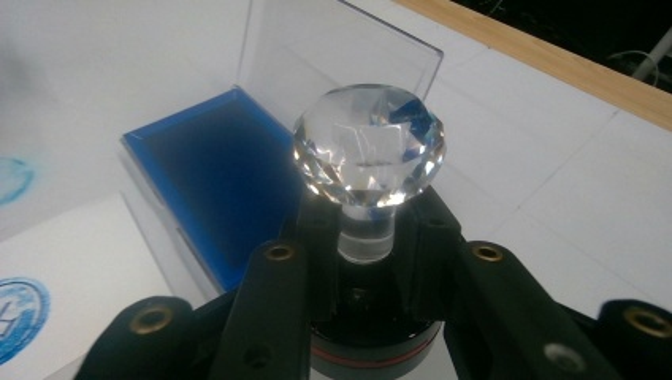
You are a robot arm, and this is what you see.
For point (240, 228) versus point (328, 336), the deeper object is point (240, 228).
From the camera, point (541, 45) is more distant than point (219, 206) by 0.190 m.
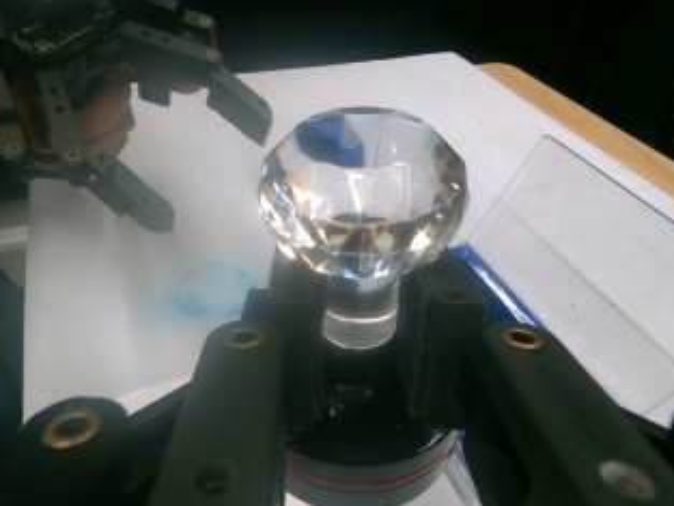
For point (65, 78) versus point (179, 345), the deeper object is point (179, 345).
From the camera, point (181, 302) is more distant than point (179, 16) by 0.048 m.
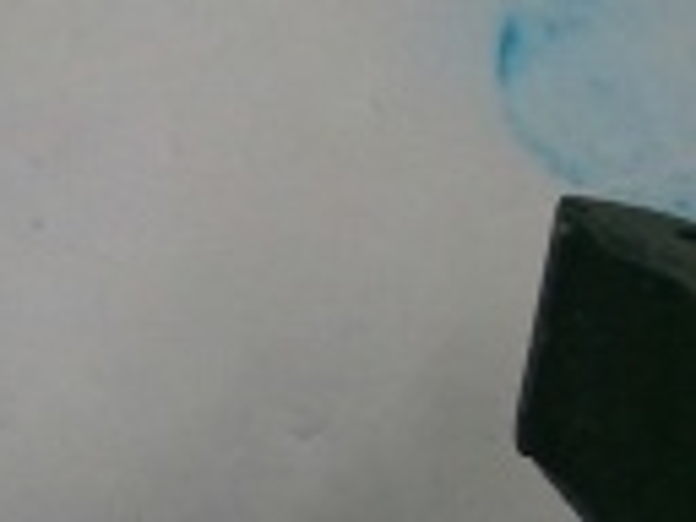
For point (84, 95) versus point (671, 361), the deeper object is point (84, 95).
